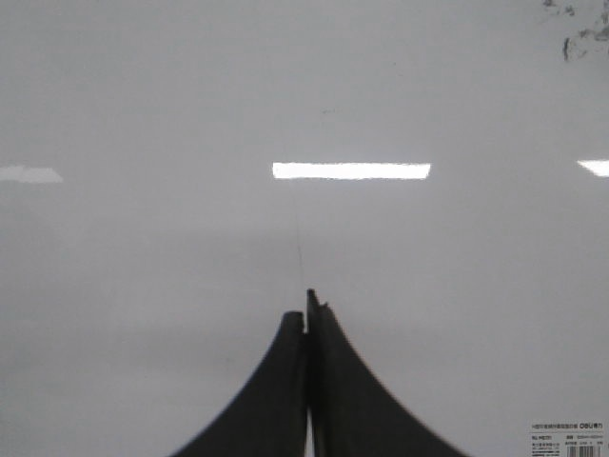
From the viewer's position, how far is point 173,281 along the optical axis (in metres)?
0.315

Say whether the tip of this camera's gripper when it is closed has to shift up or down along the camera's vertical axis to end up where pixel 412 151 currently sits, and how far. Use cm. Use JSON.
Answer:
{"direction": "up", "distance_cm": 7.4}

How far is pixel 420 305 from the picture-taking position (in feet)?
0.969

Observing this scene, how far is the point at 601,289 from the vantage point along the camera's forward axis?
0.951 feet

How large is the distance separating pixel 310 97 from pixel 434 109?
0.081 m

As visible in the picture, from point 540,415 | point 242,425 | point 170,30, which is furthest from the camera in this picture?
point 170,30

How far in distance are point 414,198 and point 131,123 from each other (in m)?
0.193

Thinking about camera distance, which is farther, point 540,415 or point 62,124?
point 62,124

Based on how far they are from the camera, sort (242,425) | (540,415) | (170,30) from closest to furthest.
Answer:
(242,425), (540,415), (170,30)

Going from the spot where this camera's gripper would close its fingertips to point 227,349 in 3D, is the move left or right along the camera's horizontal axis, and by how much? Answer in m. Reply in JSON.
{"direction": "left", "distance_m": 0.052}

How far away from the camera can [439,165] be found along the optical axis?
301 millimetres

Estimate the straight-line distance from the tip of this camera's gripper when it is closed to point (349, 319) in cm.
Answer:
19.1

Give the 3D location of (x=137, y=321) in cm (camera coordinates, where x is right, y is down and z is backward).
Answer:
(-11.0, 7.0, -31.7)

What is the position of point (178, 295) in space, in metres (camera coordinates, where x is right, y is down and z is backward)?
(-0.082, 0.052, -0.315)

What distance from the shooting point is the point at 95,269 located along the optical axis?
0.317 meters

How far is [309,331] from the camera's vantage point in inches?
3.97

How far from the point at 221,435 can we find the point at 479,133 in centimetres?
28.0

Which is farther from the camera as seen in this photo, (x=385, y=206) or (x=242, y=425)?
(x=385, y=206)

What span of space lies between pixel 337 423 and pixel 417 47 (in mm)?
287

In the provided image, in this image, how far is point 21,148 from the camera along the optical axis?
0.318m

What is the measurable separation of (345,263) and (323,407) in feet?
0.734

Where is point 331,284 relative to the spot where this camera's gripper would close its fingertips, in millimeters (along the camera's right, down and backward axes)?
(17, 12, -189)

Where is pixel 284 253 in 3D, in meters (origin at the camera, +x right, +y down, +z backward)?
(-0.011, 0.024, -0.310)

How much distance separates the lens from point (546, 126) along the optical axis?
30.1 cm

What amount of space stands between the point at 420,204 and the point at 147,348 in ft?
0.670

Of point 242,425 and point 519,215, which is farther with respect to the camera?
point 519,215

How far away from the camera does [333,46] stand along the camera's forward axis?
31.0 cm
